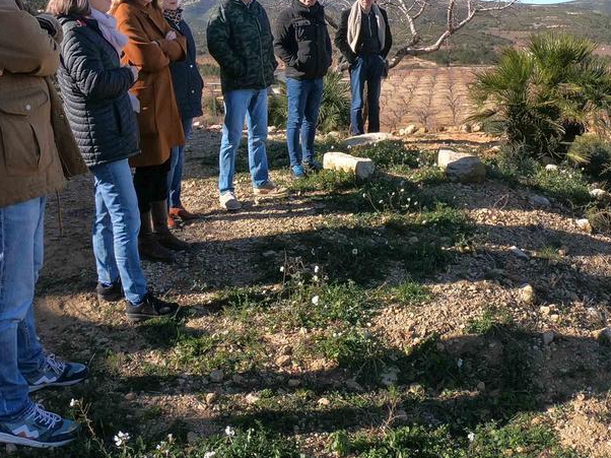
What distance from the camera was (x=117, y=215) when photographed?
10.9 ft

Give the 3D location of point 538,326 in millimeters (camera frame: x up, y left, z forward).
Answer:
(-661, -1598, 3985)

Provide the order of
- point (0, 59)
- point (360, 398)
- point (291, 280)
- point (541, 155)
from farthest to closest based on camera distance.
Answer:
point (541, 155), point (291, 280), point (360, 398), point (0, 59)

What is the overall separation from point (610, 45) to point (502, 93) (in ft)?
208

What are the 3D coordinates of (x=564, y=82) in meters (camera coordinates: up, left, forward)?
(1.86, -3.33, 7.05)

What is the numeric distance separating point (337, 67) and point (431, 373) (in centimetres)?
832

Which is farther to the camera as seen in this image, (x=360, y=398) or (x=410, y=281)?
(x=410, y=281)

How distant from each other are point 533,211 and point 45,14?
15.0ft

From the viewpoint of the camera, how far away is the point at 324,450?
2914mm

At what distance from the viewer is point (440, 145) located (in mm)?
7476

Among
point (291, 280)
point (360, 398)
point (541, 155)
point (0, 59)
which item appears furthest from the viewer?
point (541, 155)

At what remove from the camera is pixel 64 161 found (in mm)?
2726

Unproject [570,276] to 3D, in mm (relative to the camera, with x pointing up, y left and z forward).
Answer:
(-397, -2211, 4764)

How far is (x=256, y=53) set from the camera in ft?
15.1

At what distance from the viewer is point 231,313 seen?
381cm

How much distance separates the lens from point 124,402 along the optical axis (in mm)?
3137

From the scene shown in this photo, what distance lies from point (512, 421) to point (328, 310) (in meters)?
1.26

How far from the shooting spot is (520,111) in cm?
727

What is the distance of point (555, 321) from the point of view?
4066 mm

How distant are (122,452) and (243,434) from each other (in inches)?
19.8

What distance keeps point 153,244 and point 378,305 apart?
156 cm

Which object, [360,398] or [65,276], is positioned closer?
[360,398]

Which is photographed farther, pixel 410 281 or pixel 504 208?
pixel 504 208
